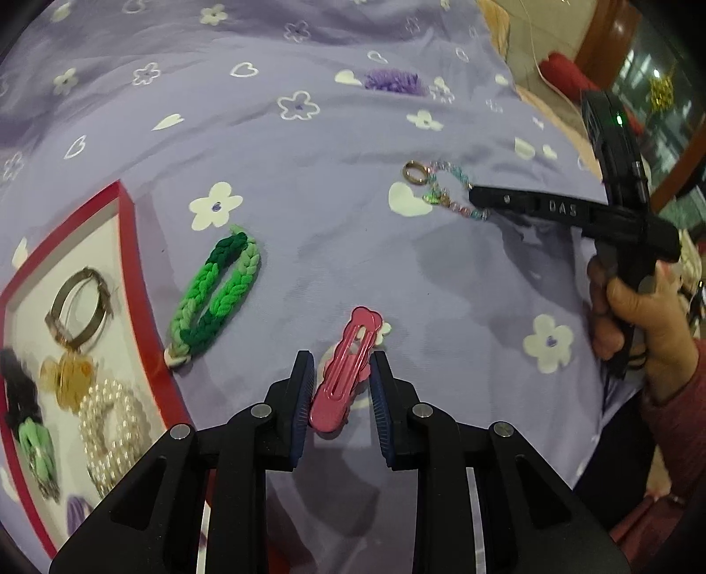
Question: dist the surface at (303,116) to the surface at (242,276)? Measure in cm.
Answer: About 18.8 cm apart.

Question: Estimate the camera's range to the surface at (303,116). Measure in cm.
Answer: I'd estimate 23.3 cm.

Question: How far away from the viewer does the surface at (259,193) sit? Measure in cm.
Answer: That's 18.7 cm.

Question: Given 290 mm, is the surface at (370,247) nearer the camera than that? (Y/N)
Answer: Y

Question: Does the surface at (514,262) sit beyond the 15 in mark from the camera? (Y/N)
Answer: N

